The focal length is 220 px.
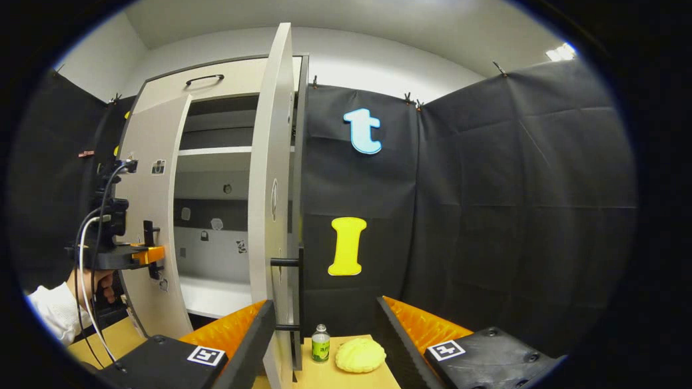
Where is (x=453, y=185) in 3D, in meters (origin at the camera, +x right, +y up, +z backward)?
(0.464, 0.048, -0.835)

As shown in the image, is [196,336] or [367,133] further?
[367,133]

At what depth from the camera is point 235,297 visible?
485mm

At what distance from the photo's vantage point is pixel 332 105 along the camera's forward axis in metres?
0.970

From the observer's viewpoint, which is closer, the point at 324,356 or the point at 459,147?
the point at 324,356

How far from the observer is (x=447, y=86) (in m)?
1.225

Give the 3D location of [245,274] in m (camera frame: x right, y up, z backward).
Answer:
(-0.344, -0.314, -0.636)

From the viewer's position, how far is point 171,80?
350 mm

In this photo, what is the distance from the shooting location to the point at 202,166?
528 mm

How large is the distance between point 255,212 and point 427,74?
5.126 ft

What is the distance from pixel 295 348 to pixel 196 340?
457 millimetres

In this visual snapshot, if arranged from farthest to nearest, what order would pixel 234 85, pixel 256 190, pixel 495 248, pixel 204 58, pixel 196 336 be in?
pixel 204 58
pixel 495 248
pixel 234 85
pixel 256 190
pixel 196 336

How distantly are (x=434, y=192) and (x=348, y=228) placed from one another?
0.436 metres

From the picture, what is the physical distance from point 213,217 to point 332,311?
714mm

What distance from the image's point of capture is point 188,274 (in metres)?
0.577

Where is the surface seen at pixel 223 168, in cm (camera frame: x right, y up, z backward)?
(-36.4, 9.5, -56.3)

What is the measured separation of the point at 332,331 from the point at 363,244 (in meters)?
0.533

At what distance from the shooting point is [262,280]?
0.161 meters

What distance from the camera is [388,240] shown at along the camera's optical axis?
957 mm

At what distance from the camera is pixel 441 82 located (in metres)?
1.218

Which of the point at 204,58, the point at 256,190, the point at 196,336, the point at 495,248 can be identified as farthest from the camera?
the point at 204,58

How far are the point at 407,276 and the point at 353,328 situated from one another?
16.14 inches

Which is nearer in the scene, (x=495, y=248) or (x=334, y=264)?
(x=495, y=248)
